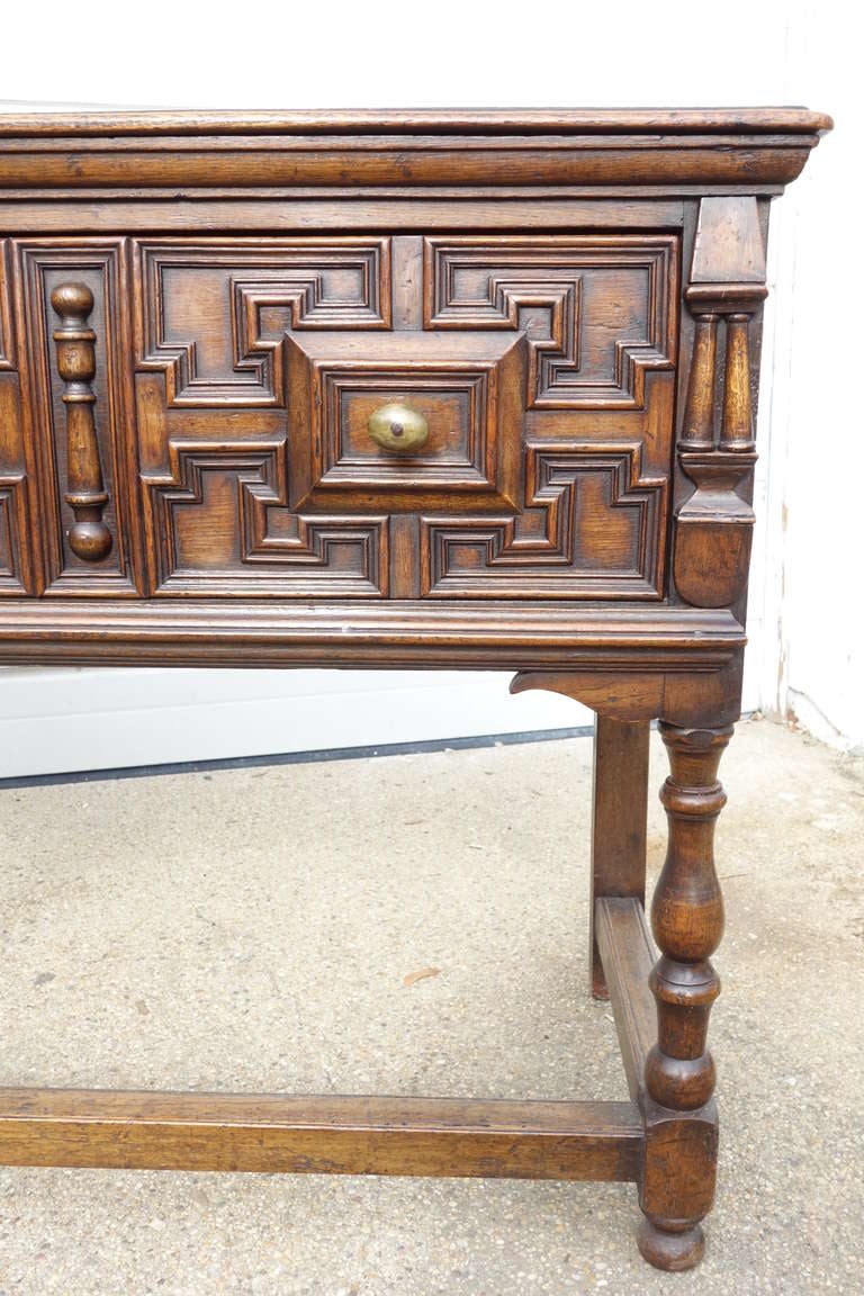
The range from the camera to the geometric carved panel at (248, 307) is 4.1 ft.
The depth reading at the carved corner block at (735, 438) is 4.1 ft.
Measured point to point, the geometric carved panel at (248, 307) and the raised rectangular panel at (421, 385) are 0.4 ft apart.
